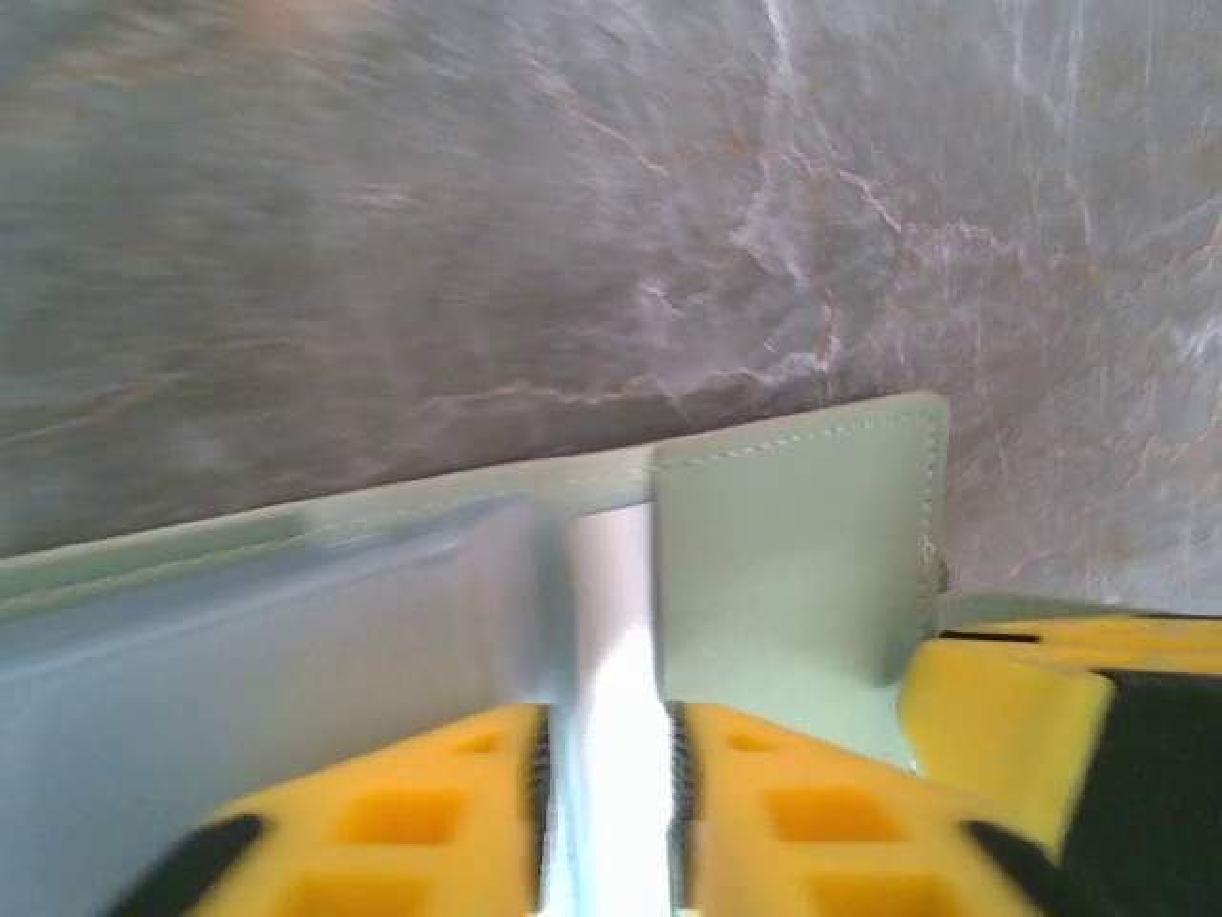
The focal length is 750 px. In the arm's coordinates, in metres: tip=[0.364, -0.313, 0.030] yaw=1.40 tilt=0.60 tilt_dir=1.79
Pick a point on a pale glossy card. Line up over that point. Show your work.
Pale glossy card: pixel (606, 572)
Spot straight below the gripper: (565, 695)
Offset right in the picture ≈ 0.007 m
Offset up in the picture ≈ 0.016 m
Picture right, in the arm's axes = (cos(yaw), sin(yaw)) = (cos(1.40), sin(1.40)) = (0.170, 0.985)
Picture up, in the arm's axes = (-sin(yaw), cos(yaw)) = (-0.985, 0.170)
Move = offset right × picture right + offset up × picture up = 0.007 × (0.170, 0.985) + 0.016 × (-0.985, 0.170) = (-0.015, 0.010) m
Goal = tip + move = (0.364, -0.313) + (-0.015, 0.010) = (0.349, -0.303) m
Length of the move = √((-0.015)² + 0.010²) = 0.018 m
Lined up already (within 0.02 m)? 0.018 < 0.02, so yes
